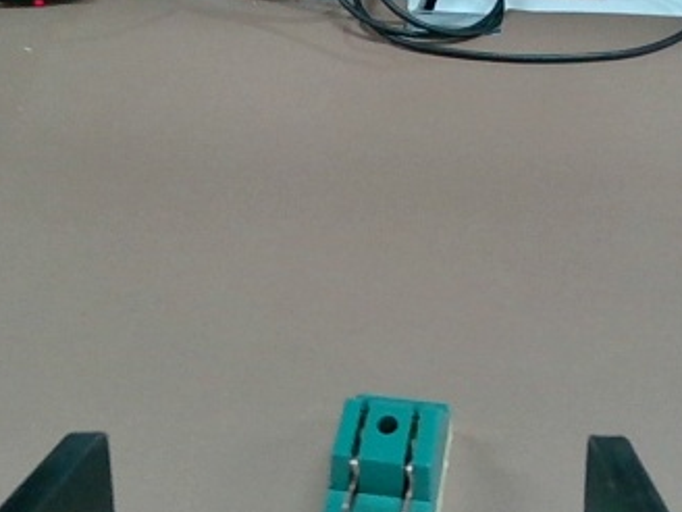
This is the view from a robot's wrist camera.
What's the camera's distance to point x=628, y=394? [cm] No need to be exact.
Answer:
38 cm
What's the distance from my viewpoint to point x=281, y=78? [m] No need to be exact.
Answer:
0.61 m
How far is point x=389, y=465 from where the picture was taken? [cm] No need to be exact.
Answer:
32 cm
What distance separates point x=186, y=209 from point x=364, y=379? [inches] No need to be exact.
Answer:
7 in
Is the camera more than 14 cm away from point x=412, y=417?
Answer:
yes
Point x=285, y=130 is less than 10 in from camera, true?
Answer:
no
